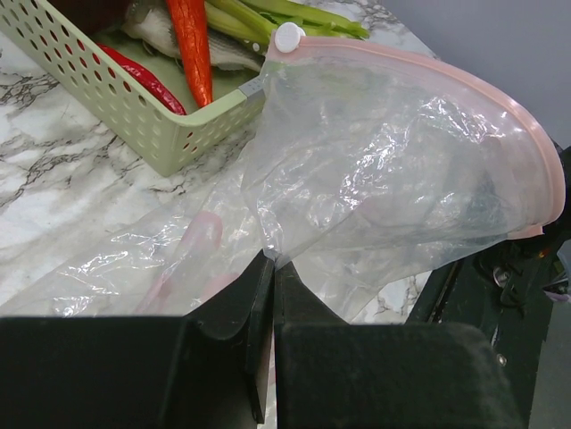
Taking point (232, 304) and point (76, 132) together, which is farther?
point (76, 132)

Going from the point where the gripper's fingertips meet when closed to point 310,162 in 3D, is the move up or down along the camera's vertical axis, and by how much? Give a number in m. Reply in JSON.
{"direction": "up", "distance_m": 0.046}

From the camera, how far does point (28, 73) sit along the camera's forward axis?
0.295 m

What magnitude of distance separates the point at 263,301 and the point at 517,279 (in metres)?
0.422

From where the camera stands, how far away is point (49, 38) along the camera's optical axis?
0.856 ft

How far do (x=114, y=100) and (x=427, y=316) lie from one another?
341 millimetres

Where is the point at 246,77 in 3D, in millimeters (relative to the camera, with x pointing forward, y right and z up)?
(391, -46, 159)

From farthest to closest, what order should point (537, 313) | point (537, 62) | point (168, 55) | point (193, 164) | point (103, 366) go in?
point (537, 62), point (537, 313), point (168, 55), point (193, 164), point (103, 366)

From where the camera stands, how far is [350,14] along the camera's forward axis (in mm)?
573

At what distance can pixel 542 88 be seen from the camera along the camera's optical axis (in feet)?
1.971

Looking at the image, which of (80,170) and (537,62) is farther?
(537,62)

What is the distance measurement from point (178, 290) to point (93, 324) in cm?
22.9

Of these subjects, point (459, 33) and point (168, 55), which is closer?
point (168, 55)

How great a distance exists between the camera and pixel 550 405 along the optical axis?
0.351 metres

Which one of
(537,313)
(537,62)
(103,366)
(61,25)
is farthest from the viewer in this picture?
(537,62)

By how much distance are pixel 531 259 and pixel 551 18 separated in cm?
39.4

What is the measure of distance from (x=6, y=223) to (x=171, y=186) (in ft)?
0.383

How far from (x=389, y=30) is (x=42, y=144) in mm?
565

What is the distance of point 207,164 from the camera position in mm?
324

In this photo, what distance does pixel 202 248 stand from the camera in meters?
0.260

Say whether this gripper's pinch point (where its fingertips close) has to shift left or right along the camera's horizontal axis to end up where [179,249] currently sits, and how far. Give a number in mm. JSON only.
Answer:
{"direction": "left", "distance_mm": 76}

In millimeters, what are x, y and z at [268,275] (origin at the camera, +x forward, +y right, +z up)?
(115, -7, -19)

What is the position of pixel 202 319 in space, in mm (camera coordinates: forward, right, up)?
(77, -19, -22)

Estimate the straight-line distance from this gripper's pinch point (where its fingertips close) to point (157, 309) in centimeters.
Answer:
13.4

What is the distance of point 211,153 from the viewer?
0.332 meters

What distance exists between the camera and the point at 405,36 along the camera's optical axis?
0.621m

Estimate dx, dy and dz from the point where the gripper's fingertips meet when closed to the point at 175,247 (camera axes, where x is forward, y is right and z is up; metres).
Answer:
(0.126, -0.082, -0.003)
